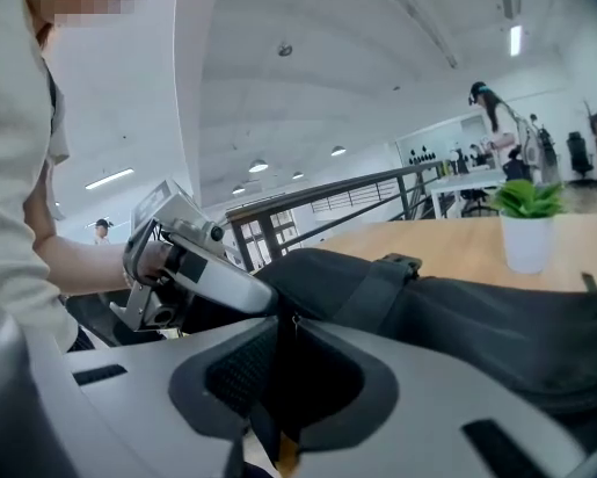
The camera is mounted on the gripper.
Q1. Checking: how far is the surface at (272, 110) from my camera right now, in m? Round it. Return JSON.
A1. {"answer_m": 3.83}

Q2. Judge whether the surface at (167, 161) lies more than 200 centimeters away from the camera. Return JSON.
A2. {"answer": true}

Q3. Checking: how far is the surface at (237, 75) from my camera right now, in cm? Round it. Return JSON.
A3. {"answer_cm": 237}

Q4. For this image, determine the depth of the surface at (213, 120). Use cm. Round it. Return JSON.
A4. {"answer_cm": 334}

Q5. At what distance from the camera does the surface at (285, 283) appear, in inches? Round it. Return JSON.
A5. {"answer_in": 5}

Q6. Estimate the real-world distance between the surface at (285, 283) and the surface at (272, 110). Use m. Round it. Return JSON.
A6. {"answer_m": 5.02}

